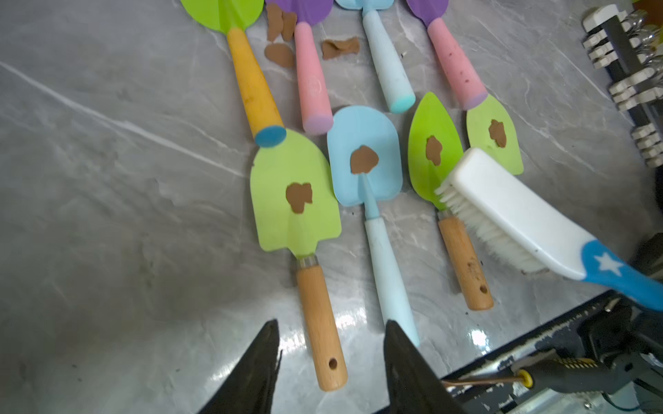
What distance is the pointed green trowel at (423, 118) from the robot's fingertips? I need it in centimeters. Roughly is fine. Something like 21 cm.
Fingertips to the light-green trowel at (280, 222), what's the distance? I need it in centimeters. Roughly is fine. roughly 11 cm
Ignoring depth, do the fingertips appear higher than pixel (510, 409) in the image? Yes.
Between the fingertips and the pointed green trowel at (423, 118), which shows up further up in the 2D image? The pointed green trowel at (423, 118) is further up in the 2D image.
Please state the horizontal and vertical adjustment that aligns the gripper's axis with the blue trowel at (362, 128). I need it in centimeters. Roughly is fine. 3 cm to the right and 5 cm up.
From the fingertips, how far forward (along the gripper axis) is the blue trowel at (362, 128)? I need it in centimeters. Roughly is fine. Approx. 16 cm.
